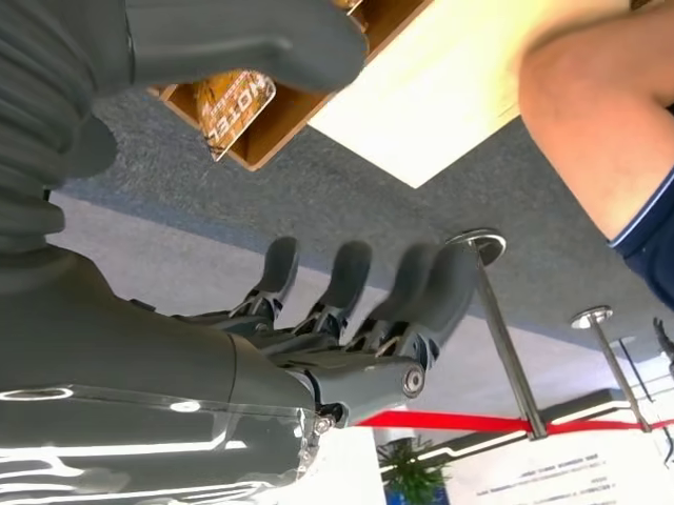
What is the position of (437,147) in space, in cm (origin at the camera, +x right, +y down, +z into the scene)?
(10.0, -10.4, 44.5)

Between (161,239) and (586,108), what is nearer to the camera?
(586,108)

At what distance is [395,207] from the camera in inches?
64.80

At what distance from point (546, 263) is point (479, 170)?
932 millimetres

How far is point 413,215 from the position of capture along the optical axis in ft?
5.588

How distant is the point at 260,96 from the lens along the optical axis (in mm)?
210

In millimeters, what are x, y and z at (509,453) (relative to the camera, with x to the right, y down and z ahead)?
(2046, 2398, 5201)

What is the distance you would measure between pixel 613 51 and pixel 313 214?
51.55 inches

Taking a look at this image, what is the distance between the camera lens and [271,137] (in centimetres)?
23.8

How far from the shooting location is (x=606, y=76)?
1.080 feet

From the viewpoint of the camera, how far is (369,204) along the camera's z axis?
1.609 meters

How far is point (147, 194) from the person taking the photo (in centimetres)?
141.5

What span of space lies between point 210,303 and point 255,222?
1.953 feet

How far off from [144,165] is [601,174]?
1.251 metres

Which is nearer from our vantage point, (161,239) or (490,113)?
(490,113)

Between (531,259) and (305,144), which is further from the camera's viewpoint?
(531,259)

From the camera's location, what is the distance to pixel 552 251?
212.2 centimetres

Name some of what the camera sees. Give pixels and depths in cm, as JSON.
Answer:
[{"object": "holder", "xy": [288, 124], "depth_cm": 22.9}]
